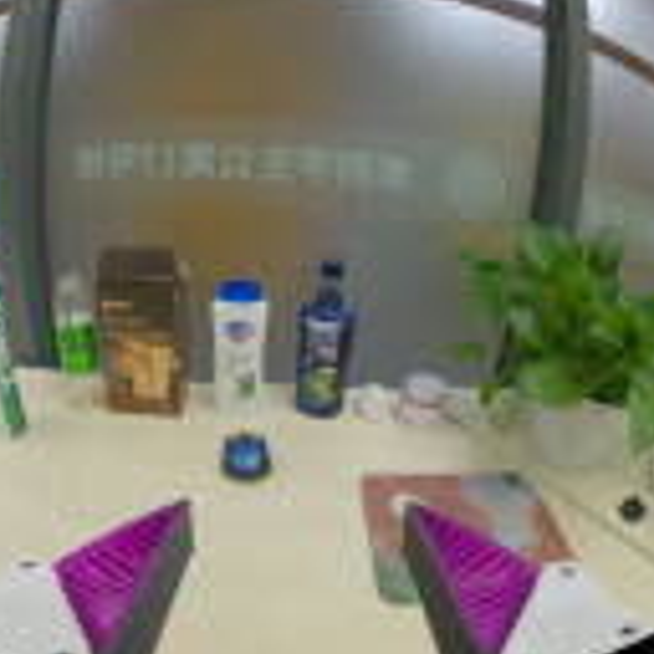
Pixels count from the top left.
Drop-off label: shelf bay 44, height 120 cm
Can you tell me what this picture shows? A gripper with two purple-ridged fingers reaches over a pale desk holding bottles, a brown box, a computer mouse, a patterned mat and a potted plant, with a frosted panel bearing mirrored writing behind.
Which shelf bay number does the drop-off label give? The label gives shelf bay 44.
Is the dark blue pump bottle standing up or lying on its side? Standing upright
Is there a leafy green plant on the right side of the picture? Yes, a leafy green plant in a pale pot is on the right.
the depth at the mouse located at (242, 457)? Measure in centimeters. Just the number. 52.7
